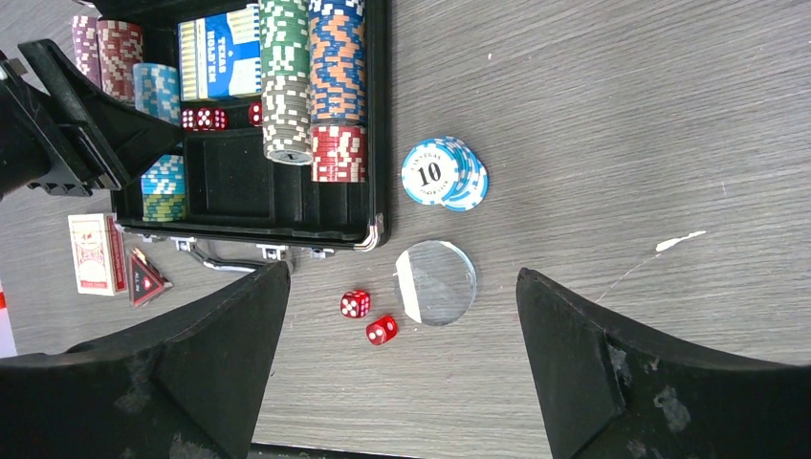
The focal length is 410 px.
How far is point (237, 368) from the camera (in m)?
0.108
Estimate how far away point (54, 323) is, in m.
0.539
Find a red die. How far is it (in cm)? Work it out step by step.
Location: (381, 330)
Endpoints: (368, 338), (395, 323)
Span in pixels = √((395 - 368)² + (338 - 323)²) = 31 px
Real span ≈ 2.3 cm
Distance from the camera = focal length · real span / span in pixels = 410 · 2.3 / 31 = 30.4 cm
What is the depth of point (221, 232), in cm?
35.3
